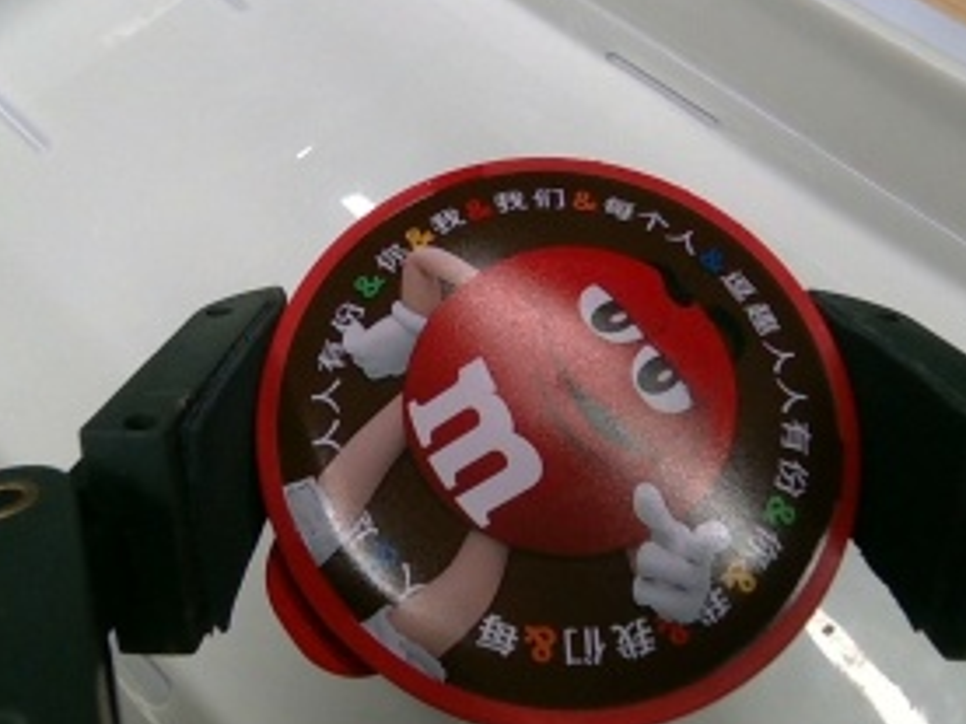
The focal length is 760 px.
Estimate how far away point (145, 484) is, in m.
0.067
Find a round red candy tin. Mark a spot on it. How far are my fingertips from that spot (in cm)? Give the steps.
Where the fingertips would meet: pixel (534, 358), depth ≈ 11.2 cm
Round red candy tin: pixel (558, 435), depth ≈ 8.1 cm
Forward = object depth - fingertip depth = 8.1 - 11.2 = -3.1 cm
Right of the fingertips ≈ 0.0 cm
Down from the fingertips ≈ 0.6 cm
Total distance = √(forward² + right² + down²) = √((-3.1)² + 0.0² + 0.6²) = 3.2 cm
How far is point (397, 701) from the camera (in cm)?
13.4
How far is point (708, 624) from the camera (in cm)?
7.4
